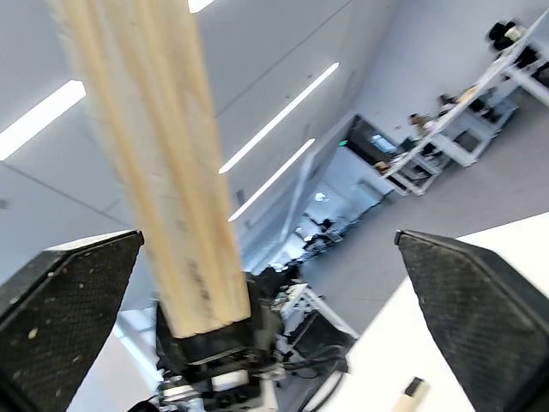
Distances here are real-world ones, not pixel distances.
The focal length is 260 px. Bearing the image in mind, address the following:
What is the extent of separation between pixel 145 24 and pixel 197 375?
206 millimetres

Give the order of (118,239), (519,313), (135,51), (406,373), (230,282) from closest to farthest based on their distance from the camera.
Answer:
(519,313) → (118,239) → (135,51) → (230,282) → (406,373)

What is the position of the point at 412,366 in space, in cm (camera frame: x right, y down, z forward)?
(23.6, 24.1, 43.6)

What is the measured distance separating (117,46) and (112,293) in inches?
4.12

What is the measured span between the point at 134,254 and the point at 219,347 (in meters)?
0.117

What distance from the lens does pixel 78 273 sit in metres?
0.066

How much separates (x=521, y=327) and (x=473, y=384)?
22 mm

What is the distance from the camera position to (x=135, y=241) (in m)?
0.093

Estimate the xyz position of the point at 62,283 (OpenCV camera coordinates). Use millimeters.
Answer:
(-48, 14, 61)

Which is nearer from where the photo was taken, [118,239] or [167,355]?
[118,239]

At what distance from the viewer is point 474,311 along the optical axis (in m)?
0.060

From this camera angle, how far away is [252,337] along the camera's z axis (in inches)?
7.40

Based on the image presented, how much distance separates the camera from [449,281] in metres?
0.069

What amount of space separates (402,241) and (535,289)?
43mm

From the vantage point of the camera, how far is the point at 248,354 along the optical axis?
18.8 centimetres

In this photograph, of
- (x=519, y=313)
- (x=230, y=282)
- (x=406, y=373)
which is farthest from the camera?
(x=406, y=373)

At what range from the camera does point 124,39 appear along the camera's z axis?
0.111 meters

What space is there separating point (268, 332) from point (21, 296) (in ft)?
0.546

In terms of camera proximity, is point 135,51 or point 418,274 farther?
point 135,51

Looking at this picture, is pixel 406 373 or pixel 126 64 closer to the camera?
pixel 126 64

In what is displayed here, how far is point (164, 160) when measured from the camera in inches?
4.92

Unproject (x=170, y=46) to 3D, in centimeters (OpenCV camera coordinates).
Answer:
(-4.5, -7.8, 11.6)

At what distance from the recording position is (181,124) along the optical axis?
0.124 metres
